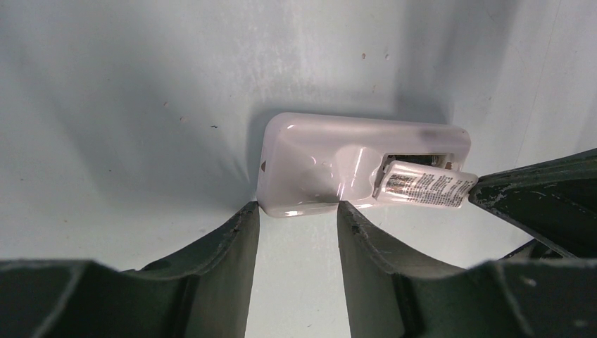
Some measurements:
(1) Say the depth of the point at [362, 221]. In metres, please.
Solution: 0.112 metres.
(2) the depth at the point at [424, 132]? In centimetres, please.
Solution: 16.1 centimetres.
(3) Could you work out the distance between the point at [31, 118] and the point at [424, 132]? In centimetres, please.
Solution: 16.7 centimetres.
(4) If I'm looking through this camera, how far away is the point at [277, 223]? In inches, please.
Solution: 6.5 inches.
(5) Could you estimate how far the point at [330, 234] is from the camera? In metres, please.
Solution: 0.188 metres.
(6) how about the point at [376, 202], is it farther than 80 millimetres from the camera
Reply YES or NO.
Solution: YES.
